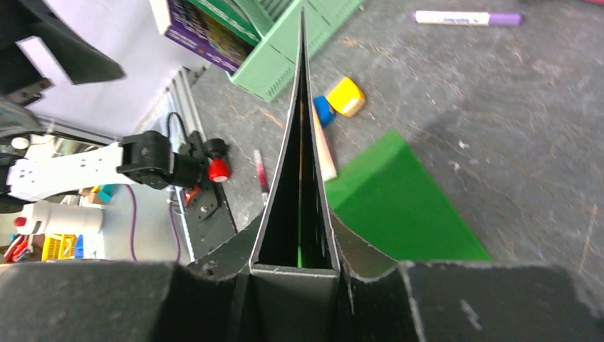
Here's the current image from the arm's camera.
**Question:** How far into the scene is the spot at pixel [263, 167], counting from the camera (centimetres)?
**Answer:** ~51.8cm.

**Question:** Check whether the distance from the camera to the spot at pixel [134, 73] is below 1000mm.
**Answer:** Yes.

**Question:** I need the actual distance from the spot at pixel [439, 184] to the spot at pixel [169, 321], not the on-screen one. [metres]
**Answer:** ~0.356m.

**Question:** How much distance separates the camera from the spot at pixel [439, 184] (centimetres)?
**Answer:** ~34.5cm.

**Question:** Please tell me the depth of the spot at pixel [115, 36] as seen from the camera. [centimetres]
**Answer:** ~65.3cm.

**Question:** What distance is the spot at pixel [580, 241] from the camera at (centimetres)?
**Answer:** ~26.5cm.

